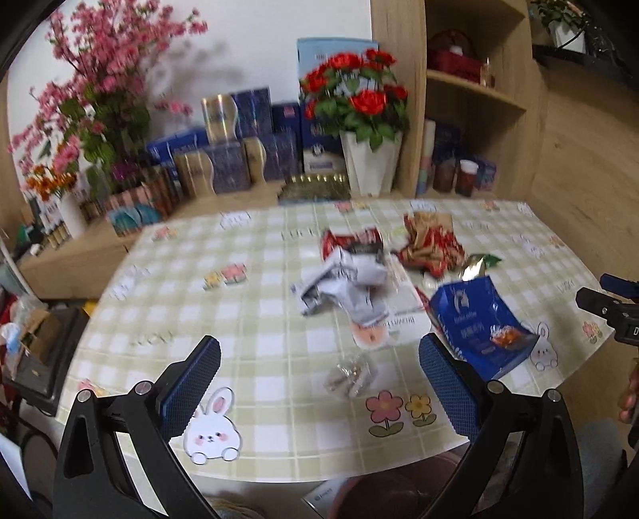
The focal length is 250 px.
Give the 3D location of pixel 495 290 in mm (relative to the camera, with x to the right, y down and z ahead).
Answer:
(286, 40, 319)

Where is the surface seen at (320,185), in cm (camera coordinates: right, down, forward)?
(0.7, -25.5, 75.3)

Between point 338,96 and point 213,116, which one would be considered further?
point 213,116

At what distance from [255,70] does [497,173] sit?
0.96 m

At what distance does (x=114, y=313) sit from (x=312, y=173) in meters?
0.75

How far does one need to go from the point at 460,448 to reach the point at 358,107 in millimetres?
605

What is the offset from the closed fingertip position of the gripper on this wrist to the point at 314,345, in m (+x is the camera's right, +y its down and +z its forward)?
(-0.004, 0.066, 0.169)

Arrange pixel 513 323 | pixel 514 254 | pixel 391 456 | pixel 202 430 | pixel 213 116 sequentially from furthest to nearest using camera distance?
pixel 213 116 > pixel 514 254 > pixel 513 323 > pixel 202 430 > pixel 391 456

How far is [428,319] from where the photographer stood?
31.1cm

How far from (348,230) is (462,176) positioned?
494 mm

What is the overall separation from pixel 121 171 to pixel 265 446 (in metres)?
1.00

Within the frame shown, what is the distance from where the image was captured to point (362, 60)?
1.303ft

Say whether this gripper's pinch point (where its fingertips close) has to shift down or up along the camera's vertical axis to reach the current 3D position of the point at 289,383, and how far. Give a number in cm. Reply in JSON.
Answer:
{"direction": "down", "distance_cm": 10.1}

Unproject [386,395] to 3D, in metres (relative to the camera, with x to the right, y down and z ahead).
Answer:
(0.078, 0.147, 0.243)

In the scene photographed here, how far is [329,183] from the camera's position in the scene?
76.3cm

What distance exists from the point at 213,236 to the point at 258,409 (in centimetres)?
38.8

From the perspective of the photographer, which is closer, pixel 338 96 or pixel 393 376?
pixel 393 376

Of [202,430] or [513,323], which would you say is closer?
[202,430]

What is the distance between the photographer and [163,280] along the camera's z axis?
0.40 m

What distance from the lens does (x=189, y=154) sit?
647 millimetres

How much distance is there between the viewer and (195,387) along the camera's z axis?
83mm

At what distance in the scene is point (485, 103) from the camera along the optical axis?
0.61 metres

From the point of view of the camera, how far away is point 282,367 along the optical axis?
0.906 feet

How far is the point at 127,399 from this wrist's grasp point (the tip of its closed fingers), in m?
0.10

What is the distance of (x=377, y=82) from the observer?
41.8cm

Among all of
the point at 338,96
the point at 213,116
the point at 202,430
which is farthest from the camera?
the point at 213,116

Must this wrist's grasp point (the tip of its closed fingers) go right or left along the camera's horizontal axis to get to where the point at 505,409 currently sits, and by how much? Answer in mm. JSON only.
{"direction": "right", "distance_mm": 61}
